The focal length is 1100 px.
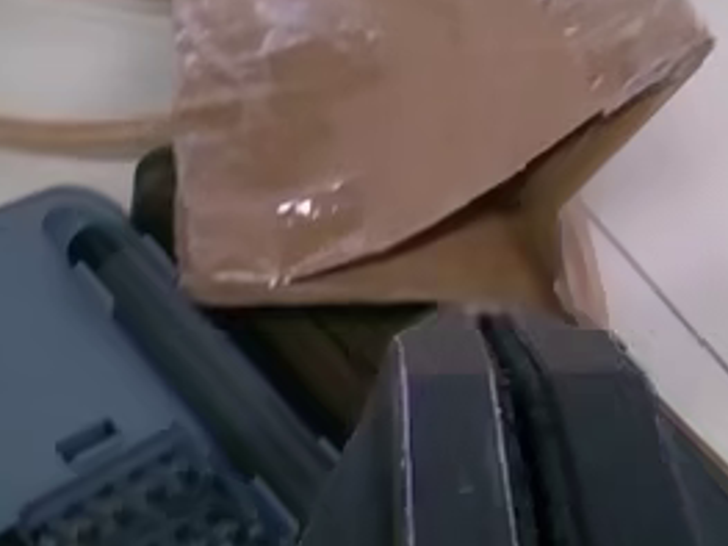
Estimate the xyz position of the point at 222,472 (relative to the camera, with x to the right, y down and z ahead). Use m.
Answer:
(-0.030, 0.042, 0.230)

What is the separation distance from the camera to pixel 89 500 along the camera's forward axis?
0.217 meters

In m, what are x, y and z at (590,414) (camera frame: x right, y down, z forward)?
(0.015, 0.009, 0.072)

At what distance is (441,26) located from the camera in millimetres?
293

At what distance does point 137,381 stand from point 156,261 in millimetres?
31

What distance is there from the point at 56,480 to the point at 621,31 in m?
0.163

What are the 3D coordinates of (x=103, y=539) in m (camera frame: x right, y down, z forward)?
(-0.051, 0.052, 0.212)

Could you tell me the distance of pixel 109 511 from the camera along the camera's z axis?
21.7 cm

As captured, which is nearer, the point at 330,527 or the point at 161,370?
the point at 330,527

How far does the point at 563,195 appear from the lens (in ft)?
0.831

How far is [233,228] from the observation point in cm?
25.8

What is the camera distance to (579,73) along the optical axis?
25.7cm

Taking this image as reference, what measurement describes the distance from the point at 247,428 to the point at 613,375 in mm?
165

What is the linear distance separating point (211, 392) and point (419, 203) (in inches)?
2.51

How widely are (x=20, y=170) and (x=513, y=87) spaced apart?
0.425 ft

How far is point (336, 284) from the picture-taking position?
0.813 feet

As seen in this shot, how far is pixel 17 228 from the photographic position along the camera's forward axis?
0.260 metres

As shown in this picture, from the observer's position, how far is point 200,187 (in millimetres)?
265

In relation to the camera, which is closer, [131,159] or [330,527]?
[330,527]
